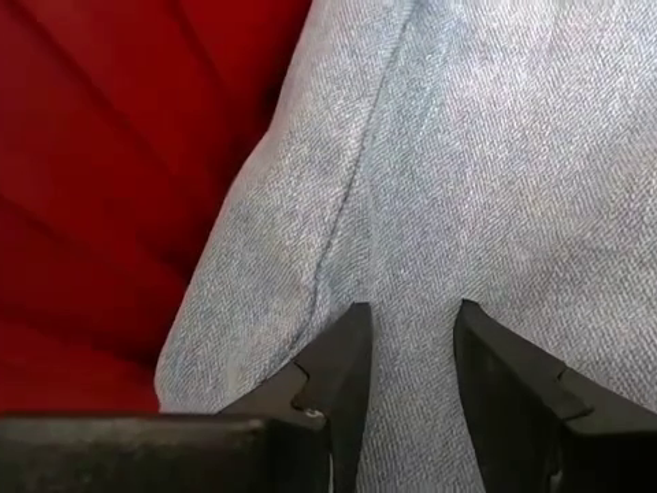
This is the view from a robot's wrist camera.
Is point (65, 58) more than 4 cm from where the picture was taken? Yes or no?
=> yes
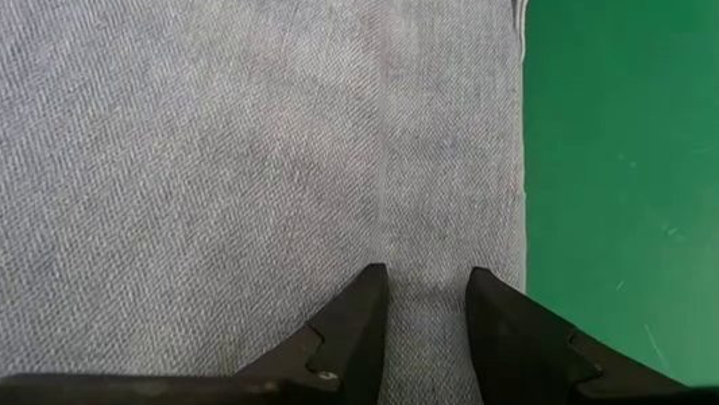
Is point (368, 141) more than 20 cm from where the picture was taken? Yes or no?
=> no
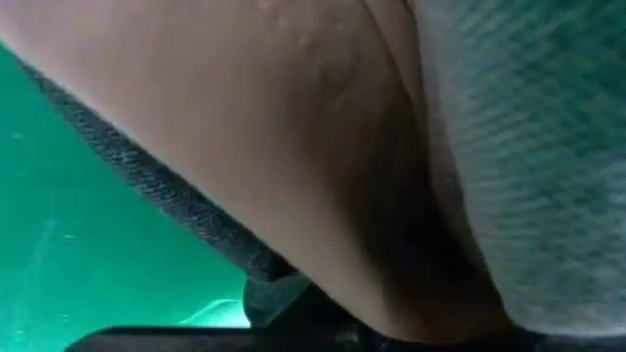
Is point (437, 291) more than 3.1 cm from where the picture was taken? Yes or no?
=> yes
